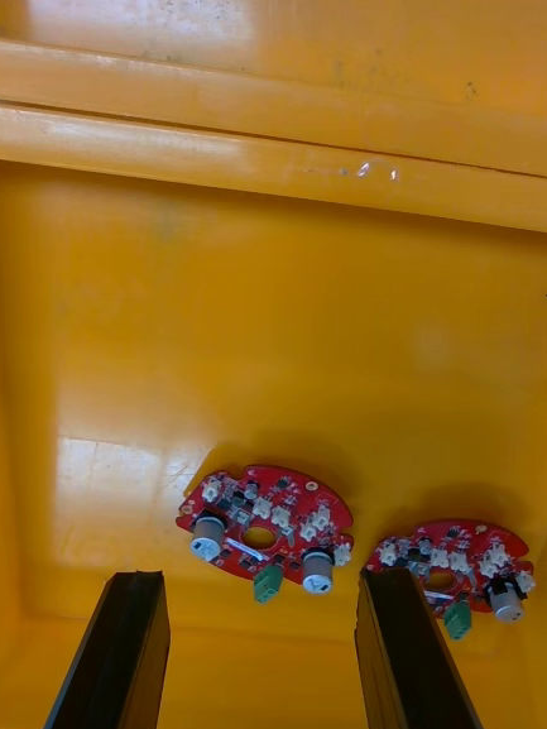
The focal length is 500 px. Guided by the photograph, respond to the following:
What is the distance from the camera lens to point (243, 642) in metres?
0.32

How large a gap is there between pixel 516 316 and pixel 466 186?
106 millimetres

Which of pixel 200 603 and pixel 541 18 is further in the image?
pixel 200 603

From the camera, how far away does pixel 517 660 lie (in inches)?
12.18

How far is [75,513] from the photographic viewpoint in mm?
279

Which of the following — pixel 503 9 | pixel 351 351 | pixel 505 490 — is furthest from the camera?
pixel 505 490

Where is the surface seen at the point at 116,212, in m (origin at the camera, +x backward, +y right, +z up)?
(-0.209, -0.067, 0.065)

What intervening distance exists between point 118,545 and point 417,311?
211mm

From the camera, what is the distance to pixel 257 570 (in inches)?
11.39

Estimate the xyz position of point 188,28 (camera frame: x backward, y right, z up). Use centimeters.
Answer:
(-18.2, -3.2, 12.7)

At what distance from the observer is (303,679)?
0.30m

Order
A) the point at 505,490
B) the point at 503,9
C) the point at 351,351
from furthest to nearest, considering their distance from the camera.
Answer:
1. the point at 505,490
2. the point at 351,351
3. the point at 503,9

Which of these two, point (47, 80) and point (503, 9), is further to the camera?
point (503, 9)

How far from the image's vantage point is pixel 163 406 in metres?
0.25

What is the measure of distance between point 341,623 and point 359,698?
0.04m

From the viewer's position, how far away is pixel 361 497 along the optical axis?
0.895ft

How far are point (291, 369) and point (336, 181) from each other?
0.11 meters

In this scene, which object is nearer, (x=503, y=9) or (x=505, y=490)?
(x=503, y=9)

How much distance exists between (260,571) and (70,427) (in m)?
0.14

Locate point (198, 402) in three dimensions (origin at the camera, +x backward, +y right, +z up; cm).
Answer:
(-24.8, -3.7, -1.9)

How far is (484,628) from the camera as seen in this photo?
0.32 m

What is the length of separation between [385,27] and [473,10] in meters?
0.03

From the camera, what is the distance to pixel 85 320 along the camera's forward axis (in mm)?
231
